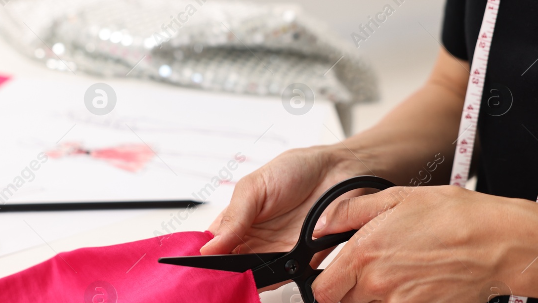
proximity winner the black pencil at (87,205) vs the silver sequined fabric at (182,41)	the black pencil
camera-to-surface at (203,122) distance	82 cm
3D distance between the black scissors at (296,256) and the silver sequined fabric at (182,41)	41 cm
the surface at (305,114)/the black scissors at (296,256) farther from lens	the surface at (305,114)
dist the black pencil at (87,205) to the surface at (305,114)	27 cm
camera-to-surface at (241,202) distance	58 cm
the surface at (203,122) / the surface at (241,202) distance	25 cm
